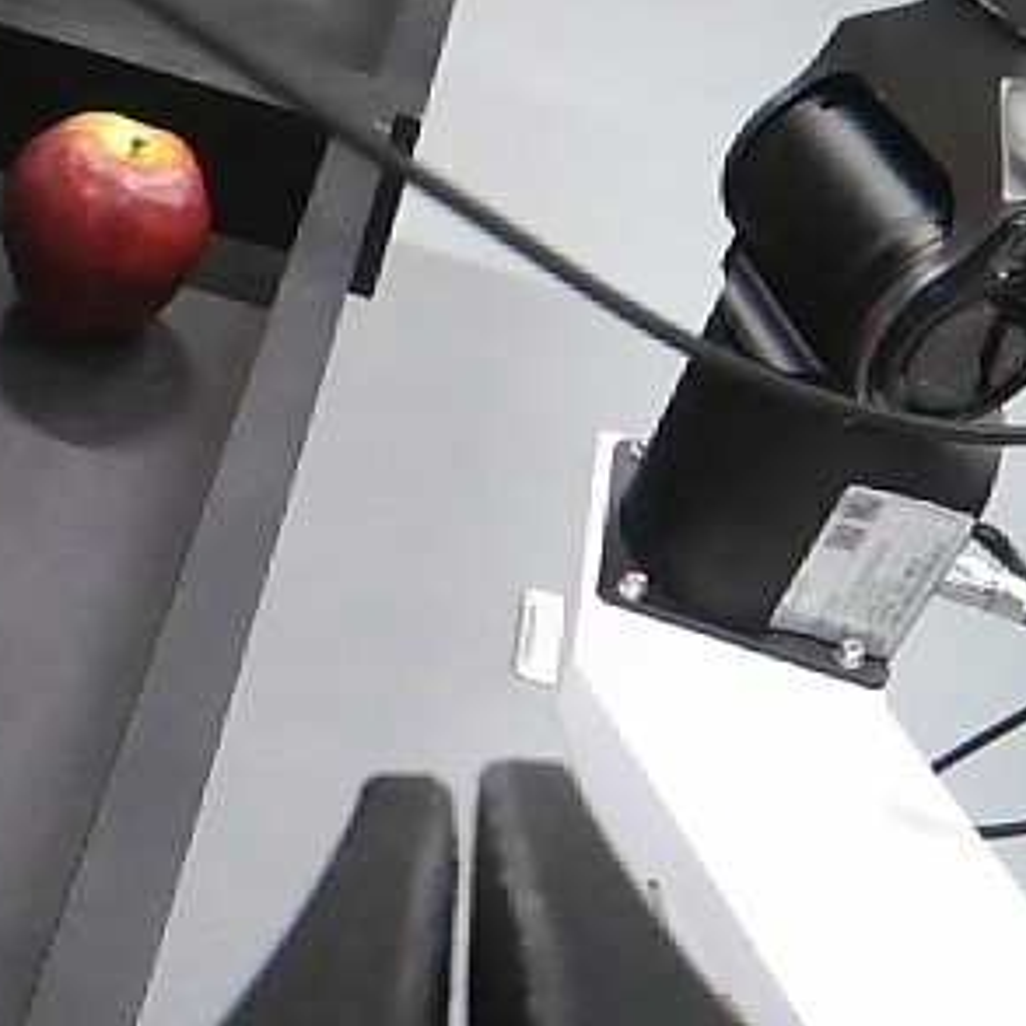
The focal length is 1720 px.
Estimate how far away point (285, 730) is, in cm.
149.4
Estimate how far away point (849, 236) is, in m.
0.460
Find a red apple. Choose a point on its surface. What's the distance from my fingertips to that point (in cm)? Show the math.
Where the fingertips would meet: at (480, 889), depth ≈ 12.0 cm
Red apple: at (106, 211), depth ≈ 63.6 cm
Forward = object depth − fingertip depth = 63.6 − 12.0 = 51.6 cm
Right of the fingertips ≈ -13.7 cm
Down from the fingertips ≈ -12.1 cm
Total distance = √(forward² + right² + down²) = √(51.6² + (-13.7)² + (-12.1)²) = 54.7 cm
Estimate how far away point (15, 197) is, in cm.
64.9
